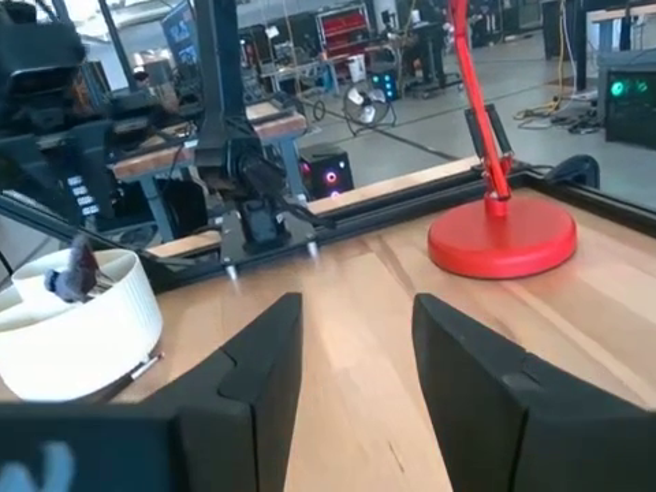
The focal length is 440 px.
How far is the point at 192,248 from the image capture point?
2.336ft

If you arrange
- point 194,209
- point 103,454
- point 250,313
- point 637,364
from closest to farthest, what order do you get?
point 103,454, point 637,364, point 250,313, point 194,209

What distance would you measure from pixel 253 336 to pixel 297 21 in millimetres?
4919

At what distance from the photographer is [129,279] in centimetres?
39.7

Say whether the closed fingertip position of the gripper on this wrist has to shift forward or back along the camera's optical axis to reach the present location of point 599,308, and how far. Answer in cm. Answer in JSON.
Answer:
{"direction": "forward", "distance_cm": 25.6}

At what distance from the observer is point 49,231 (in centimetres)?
49.8

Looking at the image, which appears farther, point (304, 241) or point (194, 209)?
point (194, 209)

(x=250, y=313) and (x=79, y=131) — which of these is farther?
(x=250, y=313)

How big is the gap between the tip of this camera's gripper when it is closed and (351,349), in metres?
0.288

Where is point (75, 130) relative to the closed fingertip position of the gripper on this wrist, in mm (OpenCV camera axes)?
(-208, -110, 237)

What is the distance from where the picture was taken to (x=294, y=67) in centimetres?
453.5

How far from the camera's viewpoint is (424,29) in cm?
478.4

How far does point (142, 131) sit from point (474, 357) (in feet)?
1.338

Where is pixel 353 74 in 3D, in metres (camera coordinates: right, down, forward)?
(0.262, -1.803, 4.692)

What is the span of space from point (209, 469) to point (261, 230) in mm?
562

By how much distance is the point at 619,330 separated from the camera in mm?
336

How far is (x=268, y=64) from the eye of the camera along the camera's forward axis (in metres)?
4.472

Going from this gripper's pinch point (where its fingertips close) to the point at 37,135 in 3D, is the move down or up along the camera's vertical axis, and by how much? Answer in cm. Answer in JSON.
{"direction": "up", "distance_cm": 10.2}

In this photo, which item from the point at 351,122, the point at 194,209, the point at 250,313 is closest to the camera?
the point at 250,313

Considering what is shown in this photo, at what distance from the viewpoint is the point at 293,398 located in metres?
0.087

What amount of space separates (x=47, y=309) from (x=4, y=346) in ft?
0.145

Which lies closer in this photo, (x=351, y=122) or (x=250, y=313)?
(x=250, y=313)

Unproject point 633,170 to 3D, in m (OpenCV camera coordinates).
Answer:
(1.846, -0.459, 2.710)

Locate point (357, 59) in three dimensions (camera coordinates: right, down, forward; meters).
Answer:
(0.305, -1.958, 4.683)

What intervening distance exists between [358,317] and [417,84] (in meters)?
4.957

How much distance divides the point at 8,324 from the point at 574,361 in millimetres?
462

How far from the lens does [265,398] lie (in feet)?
0.204
